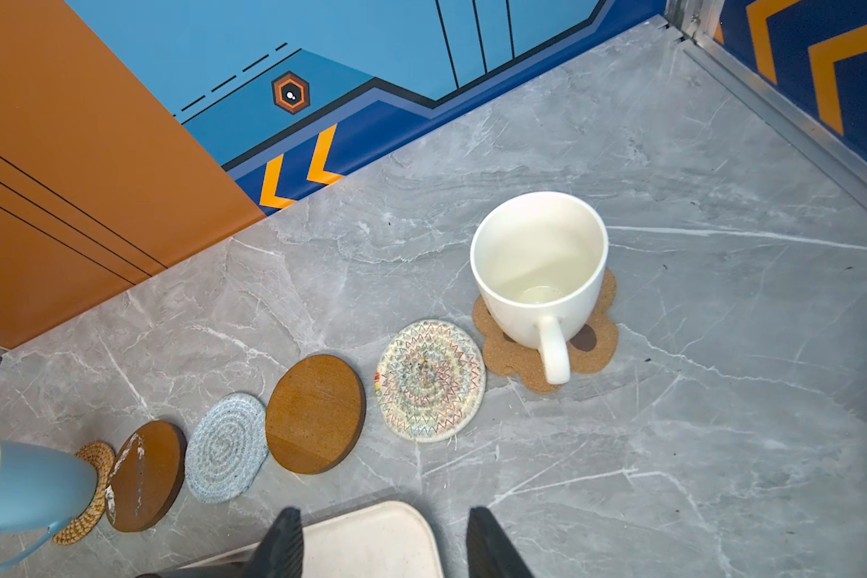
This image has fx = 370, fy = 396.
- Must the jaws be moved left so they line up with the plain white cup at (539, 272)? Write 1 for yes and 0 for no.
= 0
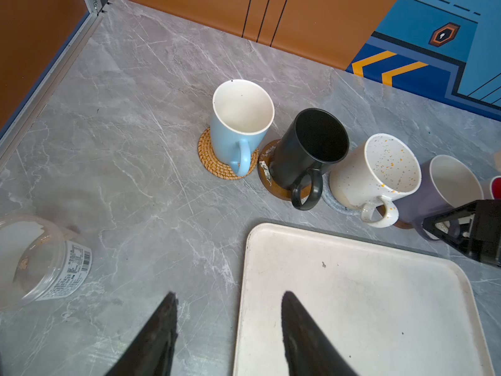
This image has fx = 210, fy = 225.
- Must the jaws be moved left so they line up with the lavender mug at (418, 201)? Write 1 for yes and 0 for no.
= 0
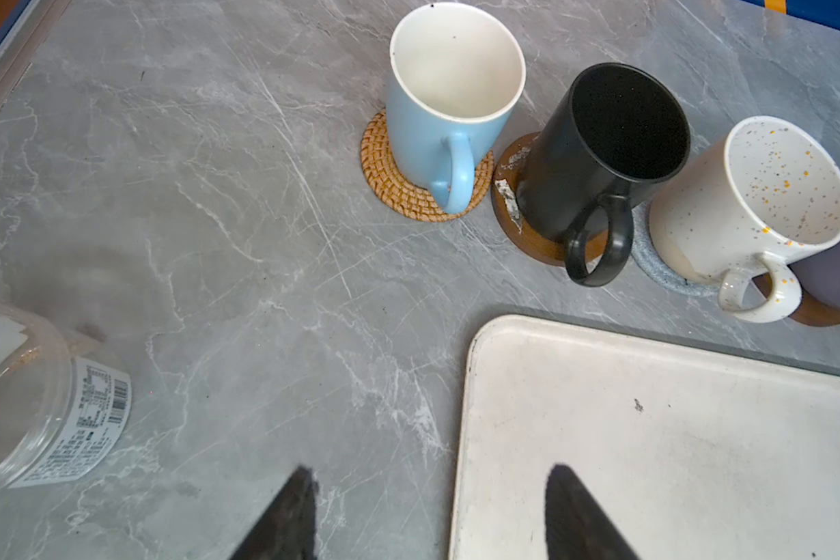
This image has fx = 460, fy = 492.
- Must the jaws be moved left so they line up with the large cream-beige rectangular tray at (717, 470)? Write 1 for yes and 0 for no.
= 0
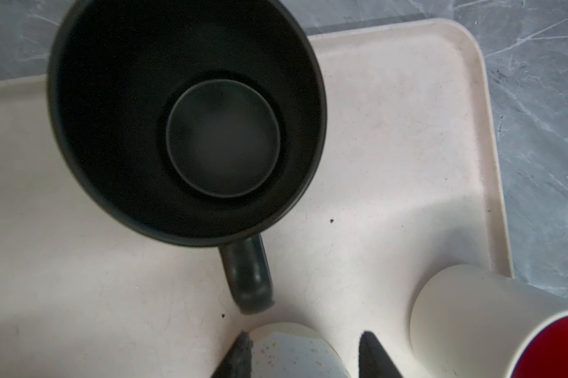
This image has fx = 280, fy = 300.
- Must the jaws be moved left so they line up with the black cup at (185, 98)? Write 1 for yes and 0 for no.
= 1
